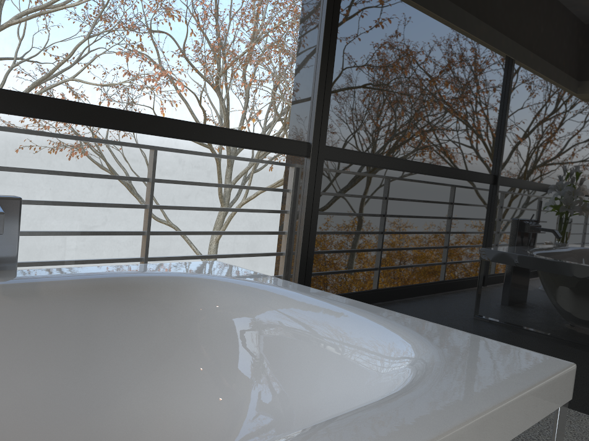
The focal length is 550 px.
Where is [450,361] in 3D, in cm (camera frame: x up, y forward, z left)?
(-30, 117, -33)

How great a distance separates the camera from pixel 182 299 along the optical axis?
1.75 meters

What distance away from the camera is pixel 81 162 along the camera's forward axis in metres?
3.84

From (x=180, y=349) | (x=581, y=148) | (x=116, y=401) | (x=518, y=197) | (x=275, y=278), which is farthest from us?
(x=518, y=197)

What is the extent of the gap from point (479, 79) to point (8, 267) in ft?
7.18

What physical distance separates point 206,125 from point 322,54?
0.96m

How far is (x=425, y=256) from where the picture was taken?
285cm

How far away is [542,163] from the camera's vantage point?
8.04ft

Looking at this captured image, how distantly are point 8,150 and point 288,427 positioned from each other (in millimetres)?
2925

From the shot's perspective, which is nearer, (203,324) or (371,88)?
(203,324)

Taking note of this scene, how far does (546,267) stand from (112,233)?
14.1 ft

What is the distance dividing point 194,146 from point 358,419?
3.94 metres

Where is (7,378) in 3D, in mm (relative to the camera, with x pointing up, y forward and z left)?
(-403, 1396, 730)

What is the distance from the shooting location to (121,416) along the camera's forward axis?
1551 mm

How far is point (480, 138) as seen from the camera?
2650 millimetres

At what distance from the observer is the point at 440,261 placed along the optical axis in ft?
9.14

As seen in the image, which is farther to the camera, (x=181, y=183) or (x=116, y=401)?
(x=181, y=183)

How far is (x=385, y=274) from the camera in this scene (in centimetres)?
302

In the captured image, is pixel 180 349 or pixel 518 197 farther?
pixel 518 197

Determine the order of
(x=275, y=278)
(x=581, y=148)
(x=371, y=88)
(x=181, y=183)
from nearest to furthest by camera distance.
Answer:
(x=275, y=278)
(x=581, y=148)
(x=371, y=88)
(x=181, y=183)

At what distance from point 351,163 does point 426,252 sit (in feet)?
2.30

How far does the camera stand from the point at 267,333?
1.66 m

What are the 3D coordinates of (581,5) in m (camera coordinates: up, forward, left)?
(0.92, 2.34, -1.23)
